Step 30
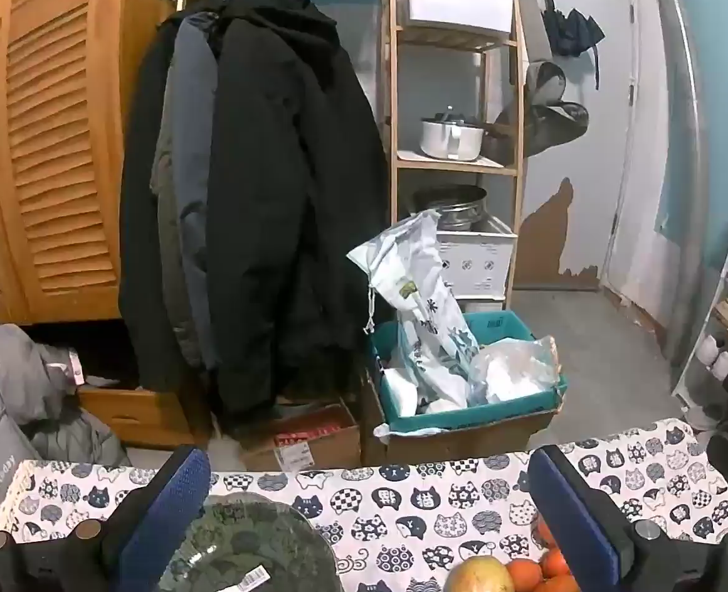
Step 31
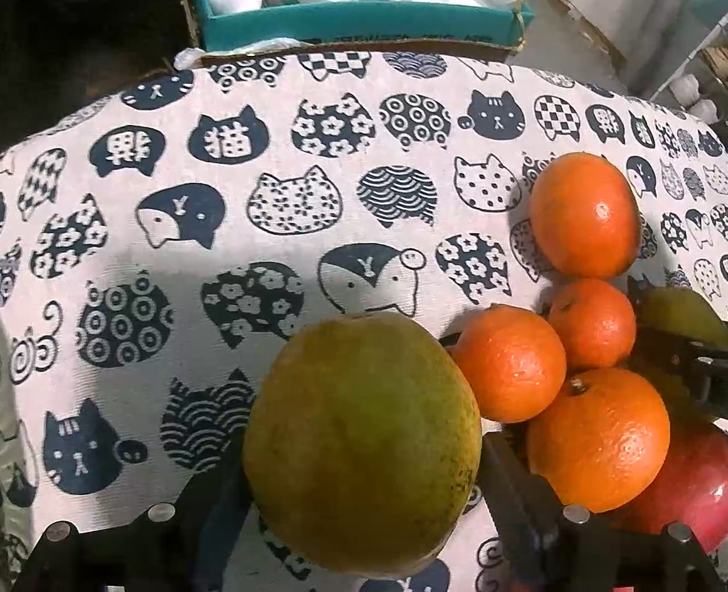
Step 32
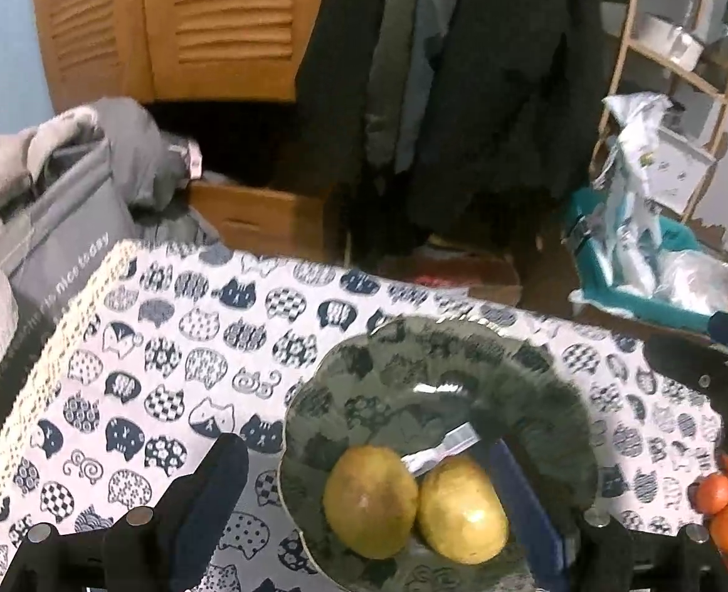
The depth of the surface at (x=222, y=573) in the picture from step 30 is 33.9cm.
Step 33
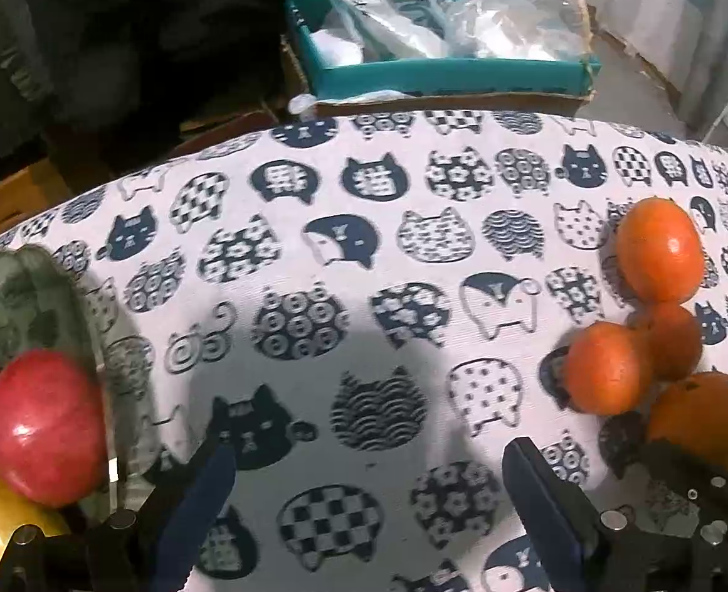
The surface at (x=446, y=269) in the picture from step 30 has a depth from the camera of 84.0cm.
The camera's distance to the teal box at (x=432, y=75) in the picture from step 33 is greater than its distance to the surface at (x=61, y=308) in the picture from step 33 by 14.5cm.
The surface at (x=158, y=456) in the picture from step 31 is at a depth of 11.1cm.
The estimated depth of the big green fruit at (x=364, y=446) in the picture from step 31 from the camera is 7.4cm.
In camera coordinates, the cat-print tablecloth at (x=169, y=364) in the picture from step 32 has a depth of 33.0cm.
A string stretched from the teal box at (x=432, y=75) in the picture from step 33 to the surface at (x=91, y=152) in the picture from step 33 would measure 65.2cm.
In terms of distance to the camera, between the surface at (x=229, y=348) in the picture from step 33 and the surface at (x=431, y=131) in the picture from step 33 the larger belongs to the surface at (x=431, y=131) in the picture from step 33.
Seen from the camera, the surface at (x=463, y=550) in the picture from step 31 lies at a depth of 12.9cm.
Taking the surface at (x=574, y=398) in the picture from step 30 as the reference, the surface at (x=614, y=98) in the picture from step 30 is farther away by 25.5cm.
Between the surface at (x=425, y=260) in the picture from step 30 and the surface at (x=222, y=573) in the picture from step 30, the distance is 60.4cm.
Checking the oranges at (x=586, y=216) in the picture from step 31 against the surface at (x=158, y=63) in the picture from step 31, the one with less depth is the oranges at (x=586, y=216) in the picture from step 31.
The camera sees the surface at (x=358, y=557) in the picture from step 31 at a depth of 7.4cm.
